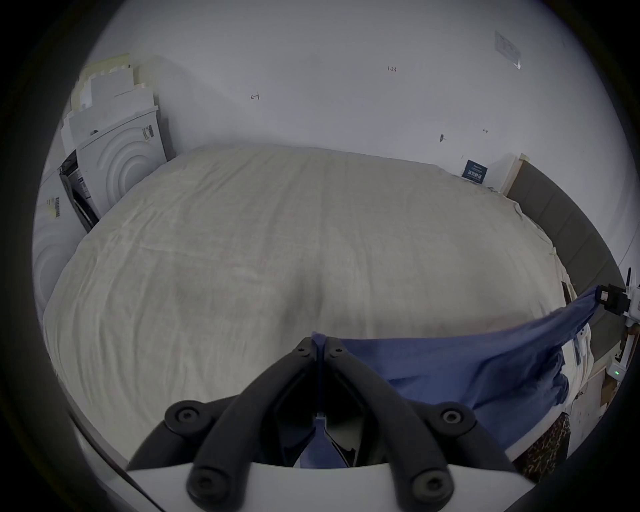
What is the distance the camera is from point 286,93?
67.7cm

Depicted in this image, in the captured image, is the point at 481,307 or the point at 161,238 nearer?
the point at 481,307

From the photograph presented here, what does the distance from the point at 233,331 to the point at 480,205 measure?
0.92 metres

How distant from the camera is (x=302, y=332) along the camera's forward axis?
24.5cm

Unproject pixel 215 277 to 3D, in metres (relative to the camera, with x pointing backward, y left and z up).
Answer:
(-0.287, 0.177, -0.035)

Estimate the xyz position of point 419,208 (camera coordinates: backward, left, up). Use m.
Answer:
(-0.483, -0.282, 0.137)

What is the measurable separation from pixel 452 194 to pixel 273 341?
2.557 ft

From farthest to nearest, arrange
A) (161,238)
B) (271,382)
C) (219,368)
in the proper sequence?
1. (161,238)
2. (219,368)
3. (271,382)

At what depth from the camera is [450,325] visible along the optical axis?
25.9cm

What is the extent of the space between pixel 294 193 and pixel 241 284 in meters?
0.29

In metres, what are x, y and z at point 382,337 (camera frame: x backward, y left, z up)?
(-0.246, -0.089, -0.116)

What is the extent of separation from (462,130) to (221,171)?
1.19m

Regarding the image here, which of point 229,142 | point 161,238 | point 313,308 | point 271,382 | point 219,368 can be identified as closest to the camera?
point 271,382

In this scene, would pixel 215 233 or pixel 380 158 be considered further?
pixel 380 158

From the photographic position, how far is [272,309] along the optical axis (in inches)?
10.35

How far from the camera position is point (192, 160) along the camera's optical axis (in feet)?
2.19

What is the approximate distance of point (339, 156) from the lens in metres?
0.74

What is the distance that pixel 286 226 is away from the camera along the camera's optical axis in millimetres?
379

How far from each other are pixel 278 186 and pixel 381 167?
1.473ft

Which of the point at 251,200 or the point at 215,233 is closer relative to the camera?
the point at 215,233

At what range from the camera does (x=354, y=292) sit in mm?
292

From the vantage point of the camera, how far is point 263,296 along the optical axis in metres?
0.27

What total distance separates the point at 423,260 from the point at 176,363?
1.529 ft
